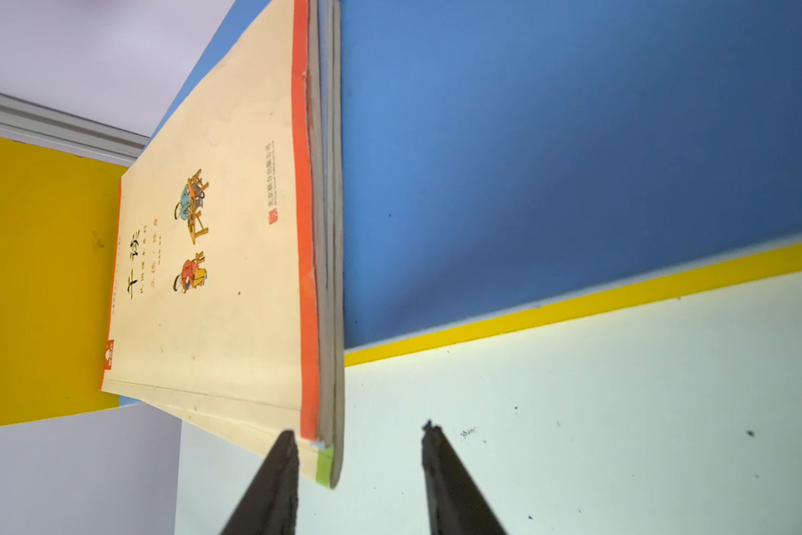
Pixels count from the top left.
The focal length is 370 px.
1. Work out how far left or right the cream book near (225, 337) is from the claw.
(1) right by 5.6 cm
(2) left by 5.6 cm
2
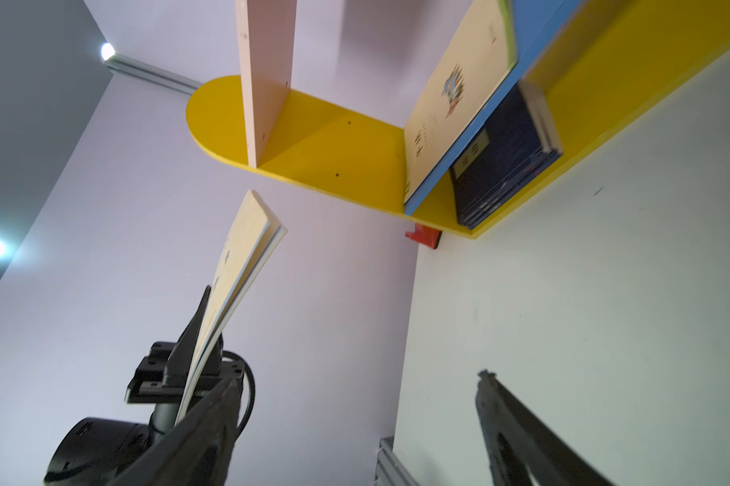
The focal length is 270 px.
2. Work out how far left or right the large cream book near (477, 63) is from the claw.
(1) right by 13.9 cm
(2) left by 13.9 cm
1
